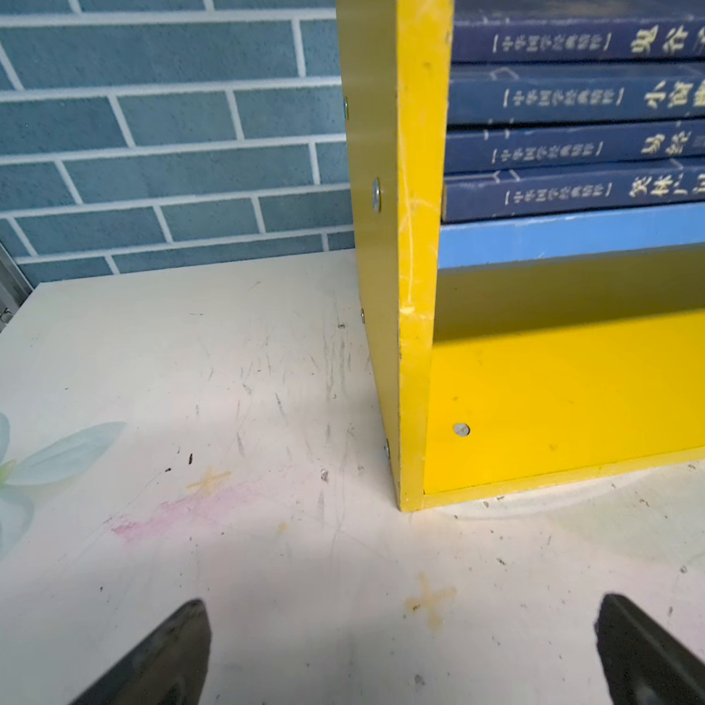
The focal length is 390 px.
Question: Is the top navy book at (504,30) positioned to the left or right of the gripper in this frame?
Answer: right

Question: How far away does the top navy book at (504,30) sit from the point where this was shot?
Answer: 0.096 m

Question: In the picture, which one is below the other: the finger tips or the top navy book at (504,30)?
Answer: the finger tips

